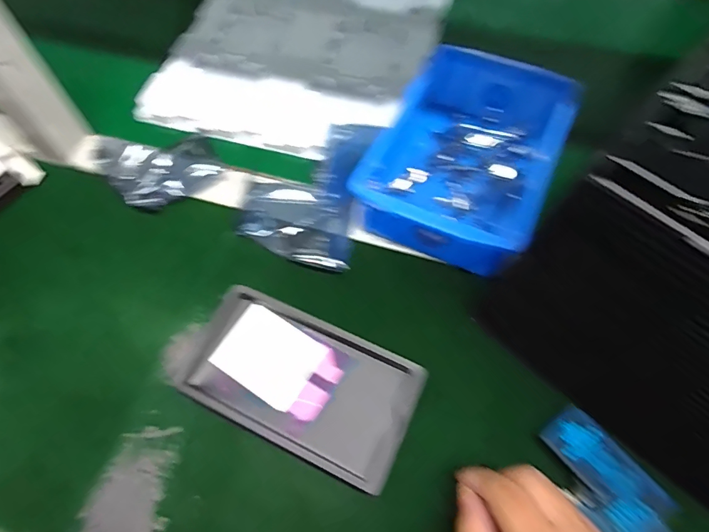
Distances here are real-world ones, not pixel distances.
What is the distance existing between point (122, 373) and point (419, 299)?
25.3 cm

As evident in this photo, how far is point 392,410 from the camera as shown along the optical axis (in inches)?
11.96

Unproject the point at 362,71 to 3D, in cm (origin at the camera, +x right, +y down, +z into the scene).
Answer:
(0.8, -21.5, 48.4)

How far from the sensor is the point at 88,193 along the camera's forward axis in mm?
402

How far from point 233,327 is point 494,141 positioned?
30.3 centimetres

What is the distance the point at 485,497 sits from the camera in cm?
26.2

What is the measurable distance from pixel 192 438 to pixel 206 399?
0.031m

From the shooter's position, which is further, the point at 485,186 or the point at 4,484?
the point at 485,186

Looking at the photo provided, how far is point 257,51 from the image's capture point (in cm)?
49.9

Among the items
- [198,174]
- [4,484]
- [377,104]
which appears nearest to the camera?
[4,484]

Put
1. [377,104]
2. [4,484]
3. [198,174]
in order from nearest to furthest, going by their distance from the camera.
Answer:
[4,484]
[198,174]
[377,104]

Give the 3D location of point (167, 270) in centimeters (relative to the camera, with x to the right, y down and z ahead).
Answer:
(-16.4, 0.4, 37.3)

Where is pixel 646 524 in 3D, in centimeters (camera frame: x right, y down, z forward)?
(18.0, 16.0, 28.6)

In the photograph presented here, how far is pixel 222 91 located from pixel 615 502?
0.500m

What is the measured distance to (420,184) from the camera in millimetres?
412

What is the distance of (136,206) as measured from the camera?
1.278ft

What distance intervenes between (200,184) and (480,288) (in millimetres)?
276

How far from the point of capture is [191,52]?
0.488 m

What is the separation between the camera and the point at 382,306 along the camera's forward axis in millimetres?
402

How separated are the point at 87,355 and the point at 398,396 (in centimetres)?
24.6

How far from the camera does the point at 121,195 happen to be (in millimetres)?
393

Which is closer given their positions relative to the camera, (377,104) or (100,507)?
(100,507)

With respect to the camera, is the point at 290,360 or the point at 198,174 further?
the point at 198,174
